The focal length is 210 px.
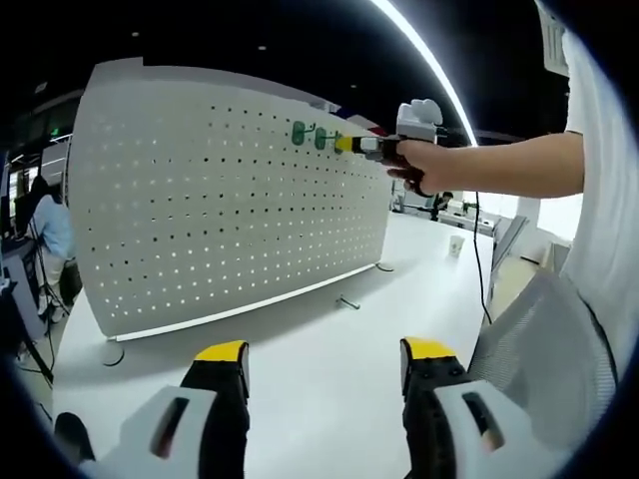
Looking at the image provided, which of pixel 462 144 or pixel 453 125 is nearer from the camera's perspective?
pixel 453 125

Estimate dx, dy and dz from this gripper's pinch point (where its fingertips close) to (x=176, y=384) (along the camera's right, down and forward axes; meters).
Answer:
(-0.181, 0.125, 0.046)

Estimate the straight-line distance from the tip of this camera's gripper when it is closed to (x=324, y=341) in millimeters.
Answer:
208

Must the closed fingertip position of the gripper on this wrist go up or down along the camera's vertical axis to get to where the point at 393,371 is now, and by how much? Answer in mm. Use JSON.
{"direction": "down", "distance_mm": 130}

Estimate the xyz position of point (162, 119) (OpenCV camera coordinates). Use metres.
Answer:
(-0.208, -0.161, 0.176)

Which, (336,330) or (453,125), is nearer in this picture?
(336,330)

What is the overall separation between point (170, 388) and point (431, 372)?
0.352 feet

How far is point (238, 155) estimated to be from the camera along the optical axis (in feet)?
0.892

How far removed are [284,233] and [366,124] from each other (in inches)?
183.24

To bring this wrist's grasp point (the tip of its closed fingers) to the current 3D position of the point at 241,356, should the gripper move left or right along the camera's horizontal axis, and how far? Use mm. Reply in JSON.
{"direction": "left", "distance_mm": 36}

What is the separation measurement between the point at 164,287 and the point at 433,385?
0.330 metres

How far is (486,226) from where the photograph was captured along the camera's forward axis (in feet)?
8.732

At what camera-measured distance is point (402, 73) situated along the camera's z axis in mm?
2185

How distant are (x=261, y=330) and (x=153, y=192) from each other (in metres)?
0.263

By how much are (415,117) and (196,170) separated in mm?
337

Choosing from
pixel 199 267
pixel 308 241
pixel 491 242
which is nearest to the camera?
pixel 199 267

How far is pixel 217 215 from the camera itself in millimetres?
277

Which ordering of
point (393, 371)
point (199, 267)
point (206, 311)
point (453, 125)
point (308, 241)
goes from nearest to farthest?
1. point (393, 371)
2. point (199, 267)
3. point (206, 311)
4. point (308, 241)
5. point (453, 125)

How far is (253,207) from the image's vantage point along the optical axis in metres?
0.316

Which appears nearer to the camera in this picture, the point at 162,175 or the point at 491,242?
the point at 162,175

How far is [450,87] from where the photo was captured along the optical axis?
6.066 ft

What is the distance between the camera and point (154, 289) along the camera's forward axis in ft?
0.753

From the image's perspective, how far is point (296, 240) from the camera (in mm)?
395

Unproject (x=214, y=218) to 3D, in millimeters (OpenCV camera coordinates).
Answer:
(-158, -38, 276)

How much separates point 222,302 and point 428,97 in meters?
4.159

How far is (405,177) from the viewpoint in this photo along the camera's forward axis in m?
0.333

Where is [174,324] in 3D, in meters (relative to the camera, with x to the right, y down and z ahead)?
(-0.241, 0.131, 0.261)
